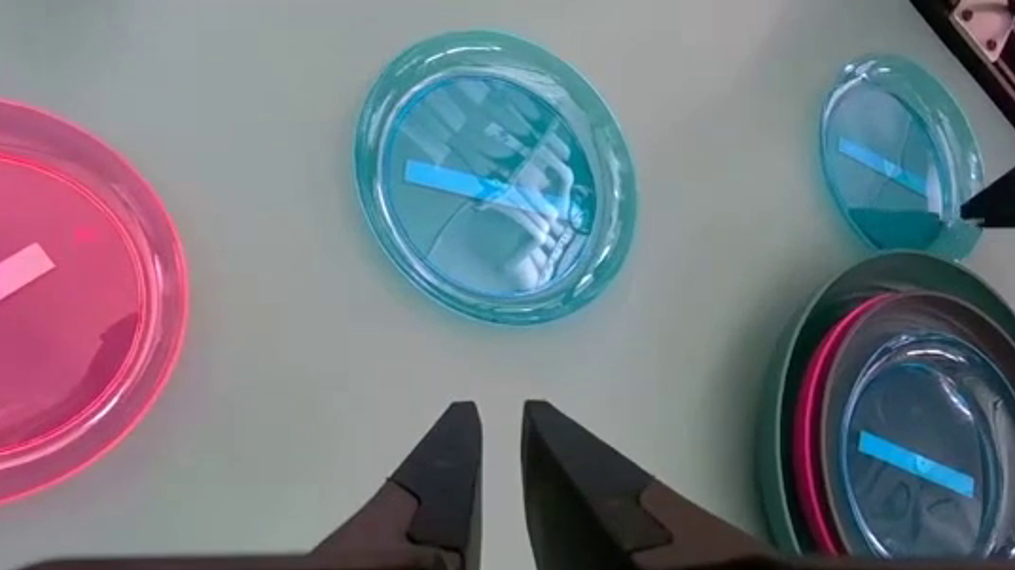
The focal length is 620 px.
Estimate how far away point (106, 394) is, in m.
0.260
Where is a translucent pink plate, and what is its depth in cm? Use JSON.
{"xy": [12, 266], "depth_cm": 25.6}
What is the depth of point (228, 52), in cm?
30.3
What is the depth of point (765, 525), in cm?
35.2
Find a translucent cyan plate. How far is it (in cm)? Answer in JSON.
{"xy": [497, 180], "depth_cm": 33.6}
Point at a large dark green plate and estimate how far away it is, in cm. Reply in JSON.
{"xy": [900, 271], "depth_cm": 37.6}
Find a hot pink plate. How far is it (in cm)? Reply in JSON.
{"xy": [811, 500], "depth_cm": 32.6}
